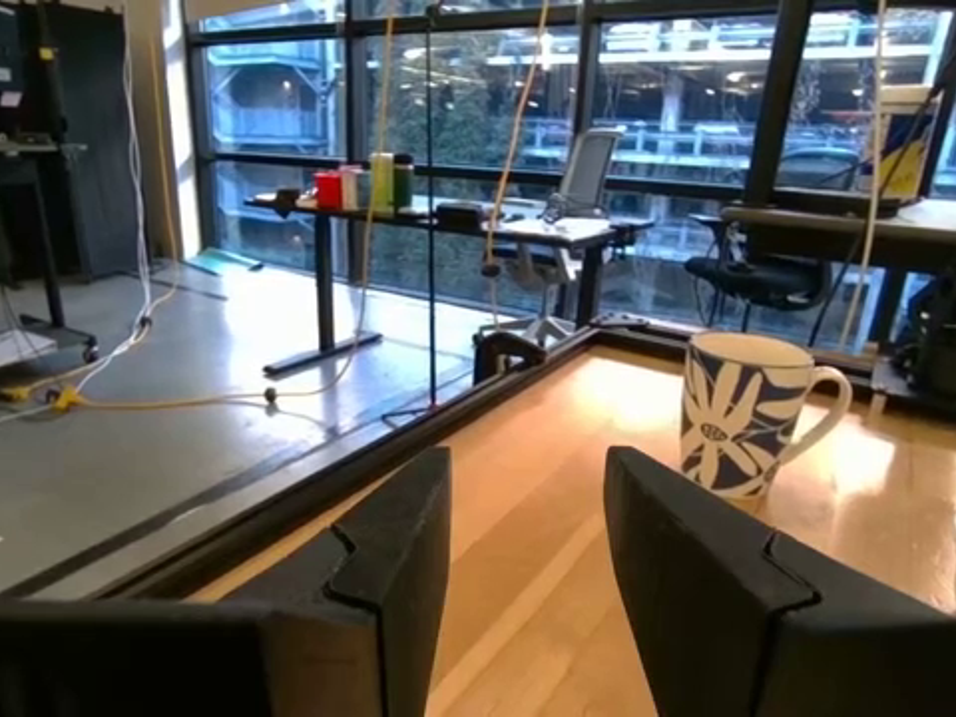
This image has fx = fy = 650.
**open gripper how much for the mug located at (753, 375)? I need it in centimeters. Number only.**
11.4

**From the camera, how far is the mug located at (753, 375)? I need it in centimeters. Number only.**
43.7

